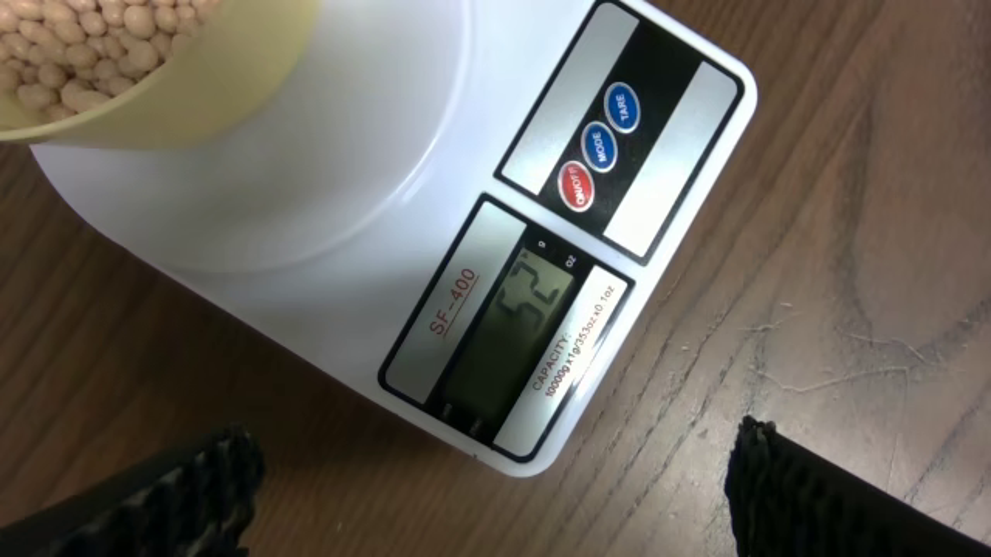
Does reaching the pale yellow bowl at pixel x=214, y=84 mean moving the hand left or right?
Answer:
left
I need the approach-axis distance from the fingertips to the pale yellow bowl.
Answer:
0.053 m
